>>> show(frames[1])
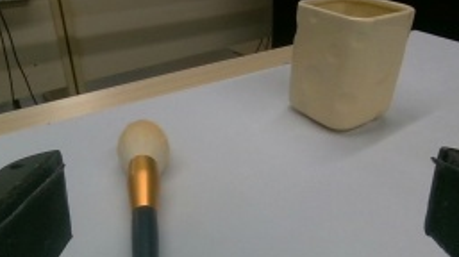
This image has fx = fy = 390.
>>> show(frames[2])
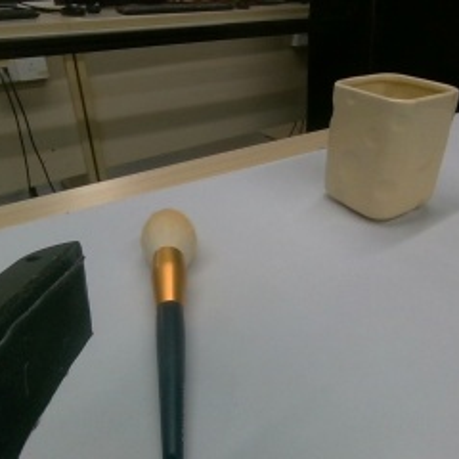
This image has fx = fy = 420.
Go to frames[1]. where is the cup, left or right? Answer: Right.
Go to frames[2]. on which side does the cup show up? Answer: Right.
